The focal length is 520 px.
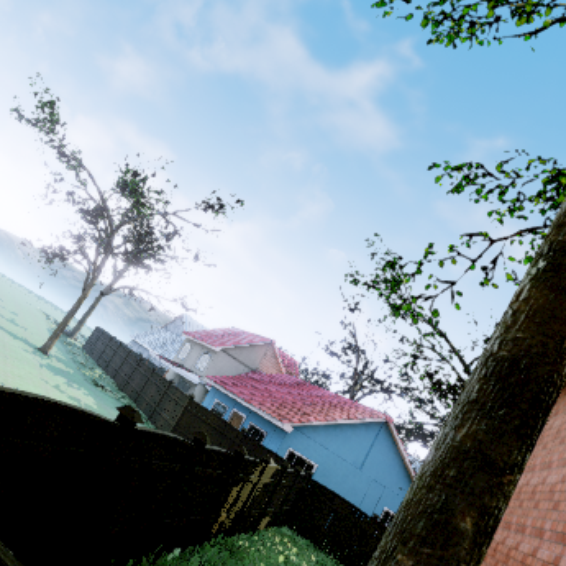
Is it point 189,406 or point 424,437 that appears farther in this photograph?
point 424,437

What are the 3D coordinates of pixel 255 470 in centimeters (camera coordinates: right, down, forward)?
(-89, 485, 1433)

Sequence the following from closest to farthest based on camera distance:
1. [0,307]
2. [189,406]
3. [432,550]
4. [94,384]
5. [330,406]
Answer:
1. [432,550]
2. [189,406]
3. [94,384]
4. [330,406]
5. [0,307]

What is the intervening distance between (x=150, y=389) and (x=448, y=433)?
28215 mm

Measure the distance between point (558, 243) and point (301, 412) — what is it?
83.8 ft

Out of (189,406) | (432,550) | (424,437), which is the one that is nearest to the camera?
(432,550)

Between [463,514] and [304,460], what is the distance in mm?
25131

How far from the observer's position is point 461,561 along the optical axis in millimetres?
4095

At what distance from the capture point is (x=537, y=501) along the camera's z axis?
858cm

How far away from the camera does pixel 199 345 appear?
159 ft

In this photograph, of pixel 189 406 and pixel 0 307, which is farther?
pixel 0 307

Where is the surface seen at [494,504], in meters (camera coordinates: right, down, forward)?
(1.42, 1.53, 4.18)

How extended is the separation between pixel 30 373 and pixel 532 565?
18317mm

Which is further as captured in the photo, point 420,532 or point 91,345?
point 91,345

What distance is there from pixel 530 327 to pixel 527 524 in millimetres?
5376

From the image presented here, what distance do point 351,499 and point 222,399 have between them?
9.47 metres

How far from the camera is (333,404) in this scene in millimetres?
31435

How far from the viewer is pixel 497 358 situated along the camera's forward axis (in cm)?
442

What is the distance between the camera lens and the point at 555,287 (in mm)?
4419

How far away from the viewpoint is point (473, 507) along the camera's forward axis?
4129mm

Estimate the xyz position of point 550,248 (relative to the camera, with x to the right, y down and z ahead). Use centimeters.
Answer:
(205, -30, 461)

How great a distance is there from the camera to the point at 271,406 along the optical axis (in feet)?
98.5

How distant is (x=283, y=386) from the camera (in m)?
35.1
